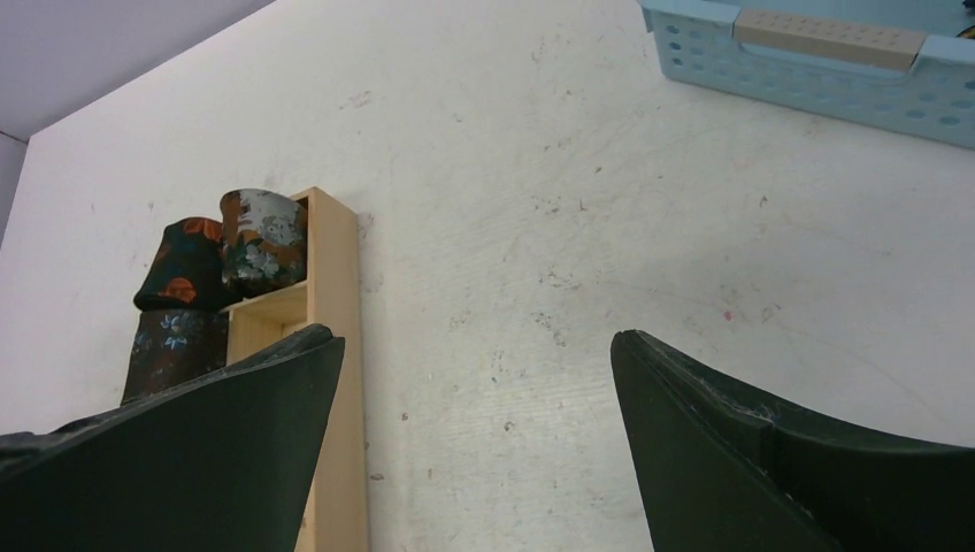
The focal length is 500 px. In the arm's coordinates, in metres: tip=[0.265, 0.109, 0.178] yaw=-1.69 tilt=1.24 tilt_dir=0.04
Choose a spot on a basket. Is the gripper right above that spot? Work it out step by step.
Basket: pixel (865, 62)
Where the gripper would land: (598, 394)
Error right in the image ~ 0.152 m
Error up in the image ~ 0.142 m
Image right, in the arm's axes = (cos(yaw), sin(yaw)) = (cos(-1.69), sin(-1.69)) = (-0.119, -0.993)
Image up, in the arm's axes = (-sin(yaw), cos(yaw)) = (0.993, -0.119)
Move = error right * image right + error up * image up = 0.152 * (-0.119, -0.993) + 0.142 * (0.993, -0.119) = (0.123, -0.168) m
New position = tip + move = (0.265, 0.109) + (0.123, -0.168) = (0.388, -0.059) m
Distance to move = sqrt(0.123**2 + (-0.168)**2) = 0.208 m
Lined up (within 0.02 m)? 0.208 >= 0.02, so no
